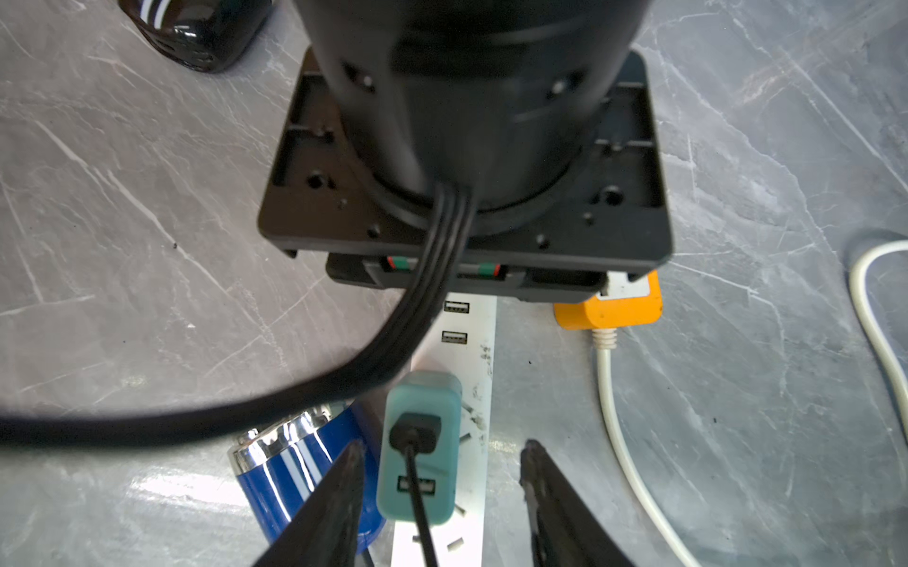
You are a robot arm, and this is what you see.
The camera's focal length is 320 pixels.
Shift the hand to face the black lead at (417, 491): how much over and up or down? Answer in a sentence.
For a straight-on approach to the black lead at (417, 491), shift the end effector 0.8 centimeters to the left and 0.7 centimeters down.
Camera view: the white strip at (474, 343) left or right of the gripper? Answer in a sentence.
Horizontally, the white strip at (474, 343) is offset from the gripper to the right.
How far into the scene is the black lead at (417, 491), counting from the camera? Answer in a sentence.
From the lens, the black lead at (417, 491) is about 9.4 centimeters away.
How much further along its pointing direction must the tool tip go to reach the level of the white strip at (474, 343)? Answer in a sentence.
The along-axis distance from the fingertips to the white strip at (474, 343) works out to 6.8 centimeters.
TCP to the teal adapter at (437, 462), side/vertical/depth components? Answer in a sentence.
The TCP reaches the teal adapter at (437, 462) after a tool-frame translation of 0.3 centimeters to the left, 1.7 centimeters down and 1.1 centimeters forward.
